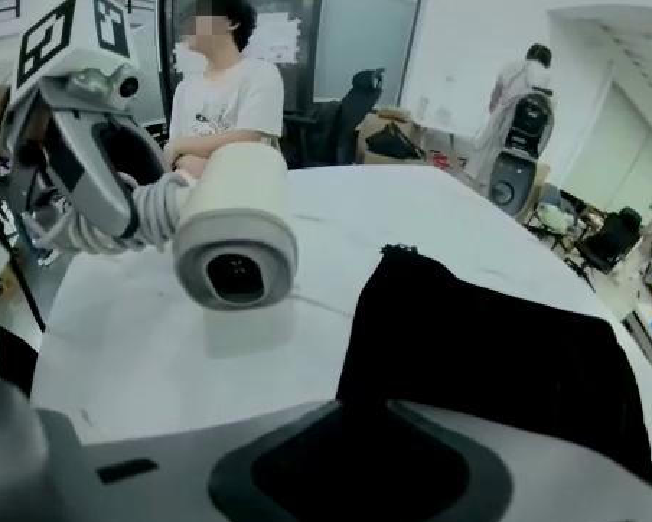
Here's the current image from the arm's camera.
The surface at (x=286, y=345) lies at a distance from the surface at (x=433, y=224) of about 10 inches.
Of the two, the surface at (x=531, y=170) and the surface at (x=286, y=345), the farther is the surface at (x=531, y=170).
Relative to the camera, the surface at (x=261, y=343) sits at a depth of 6 inches.
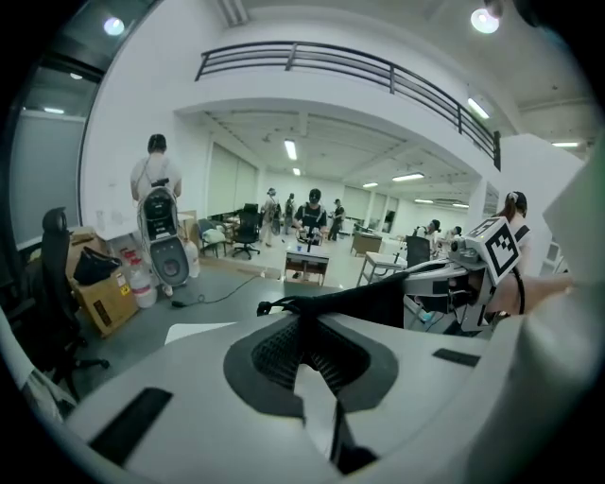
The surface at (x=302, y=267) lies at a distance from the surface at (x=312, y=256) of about 13 inches.
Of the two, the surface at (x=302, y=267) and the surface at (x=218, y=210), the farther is the surface at (x=218, y=210).
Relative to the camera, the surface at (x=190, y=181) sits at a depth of 85 inches.
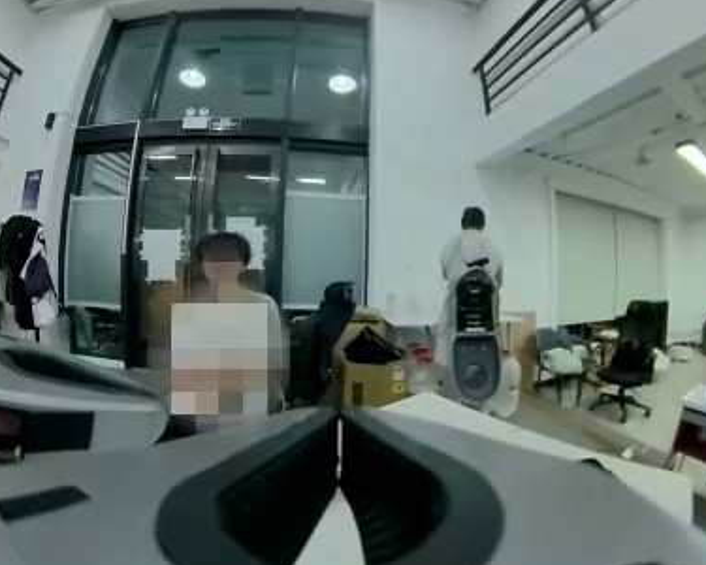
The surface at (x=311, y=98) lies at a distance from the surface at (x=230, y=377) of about 119 inches.
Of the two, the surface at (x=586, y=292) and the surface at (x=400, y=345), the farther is the surface at (x=586, y=292).
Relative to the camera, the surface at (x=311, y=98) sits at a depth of 110 inches.
